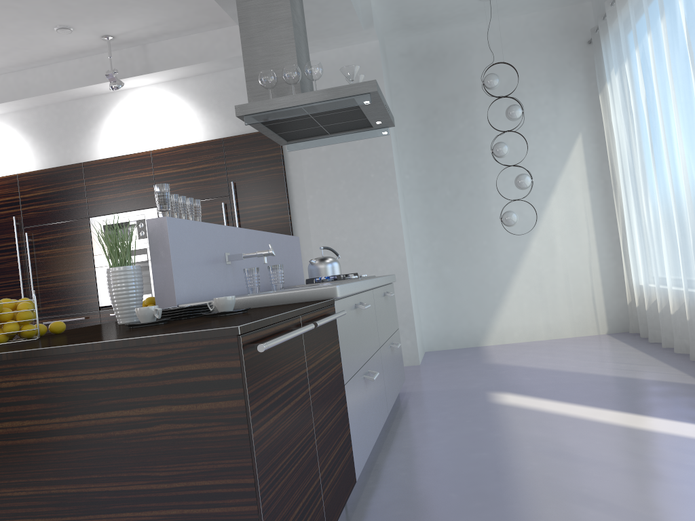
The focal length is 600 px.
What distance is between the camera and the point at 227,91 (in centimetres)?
620

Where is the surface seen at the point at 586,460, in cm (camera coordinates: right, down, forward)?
(106, 89, 266)

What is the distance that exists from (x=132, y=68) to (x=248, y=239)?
3.41m

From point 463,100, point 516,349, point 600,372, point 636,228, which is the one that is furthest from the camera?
point 463,100

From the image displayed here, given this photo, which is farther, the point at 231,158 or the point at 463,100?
the point at 463,100

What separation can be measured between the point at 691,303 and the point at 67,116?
6.24m

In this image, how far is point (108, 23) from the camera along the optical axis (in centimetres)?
549

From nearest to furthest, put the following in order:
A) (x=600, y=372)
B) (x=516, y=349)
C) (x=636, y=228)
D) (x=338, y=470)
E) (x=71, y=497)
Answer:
(x=71, y=497), (x=338, y=470), (x=600, y=372), (x=636, y=228), (x=516, y=349)

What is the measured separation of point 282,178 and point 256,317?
439 cm

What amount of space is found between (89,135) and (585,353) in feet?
18.0

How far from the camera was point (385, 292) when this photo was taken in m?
4.16

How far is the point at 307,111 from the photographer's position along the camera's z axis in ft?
12.2

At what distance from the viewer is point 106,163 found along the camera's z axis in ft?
21.0

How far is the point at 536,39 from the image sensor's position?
6.46 meters

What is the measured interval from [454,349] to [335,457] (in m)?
4.59

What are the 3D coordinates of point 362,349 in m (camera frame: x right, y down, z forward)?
(0.08, 0.44, 3.01)

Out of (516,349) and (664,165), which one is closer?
(664,165)

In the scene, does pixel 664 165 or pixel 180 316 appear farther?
pixel 664 165

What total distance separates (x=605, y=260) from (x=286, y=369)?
5416 mm

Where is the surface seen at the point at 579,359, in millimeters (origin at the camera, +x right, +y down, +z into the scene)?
(1951, 837, 5065)

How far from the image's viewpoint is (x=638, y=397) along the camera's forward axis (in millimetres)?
3625

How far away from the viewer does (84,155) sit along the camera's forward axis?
21.3 ft

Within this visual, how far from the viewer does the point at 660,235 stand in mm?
4955
